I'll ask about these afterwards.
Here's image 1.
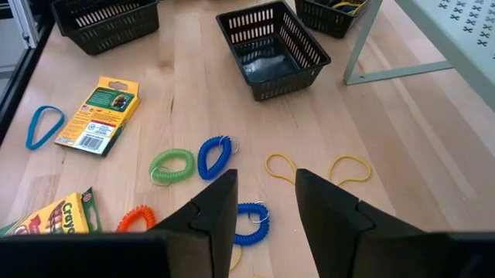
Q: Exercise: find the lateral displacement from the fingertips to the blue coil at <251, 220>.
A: Estimate: 0.005 meters left.
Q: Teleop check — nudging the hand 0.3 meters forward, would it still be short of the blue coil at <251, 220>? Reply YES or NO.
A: NO.
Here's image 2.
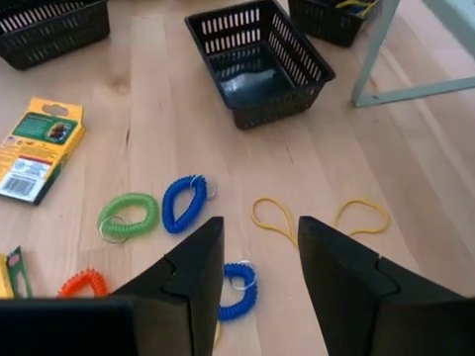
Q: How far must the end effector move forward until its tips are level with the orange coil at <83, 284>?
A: Estimated 0.116 meters.
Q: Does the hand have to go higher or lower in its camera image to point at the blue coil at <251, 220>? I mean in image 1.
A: I'd say down.
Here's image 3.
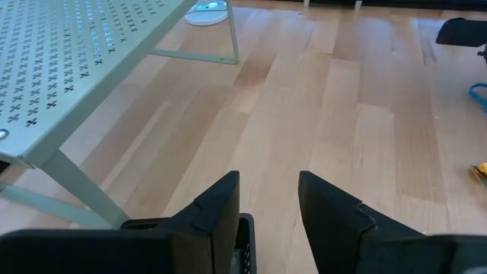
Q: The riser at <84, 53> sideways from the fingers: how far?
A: From here, 0.141 meters left.
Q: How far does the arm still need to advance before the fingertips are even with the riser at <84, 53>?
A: 0.113 meters.
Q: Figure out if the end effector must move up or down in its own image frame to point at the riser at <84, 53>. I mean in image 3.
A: Go up.
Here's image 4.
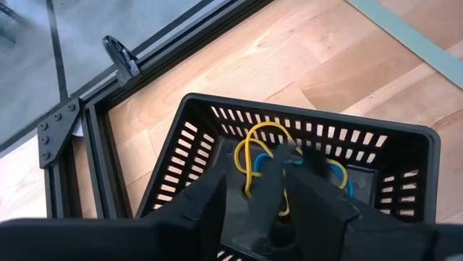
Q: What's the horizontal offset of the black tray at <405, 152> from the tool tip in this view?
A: Probably 0.086 meters right.
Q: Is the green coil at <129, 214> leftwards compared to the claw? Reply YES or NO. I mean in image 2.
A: YES.
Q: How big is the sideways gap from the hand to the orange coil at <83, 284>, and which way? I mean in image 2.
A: About 0.134 meters left, I think.
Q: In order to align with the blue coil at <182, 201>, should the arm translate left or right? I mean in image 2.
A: Hmm, left.
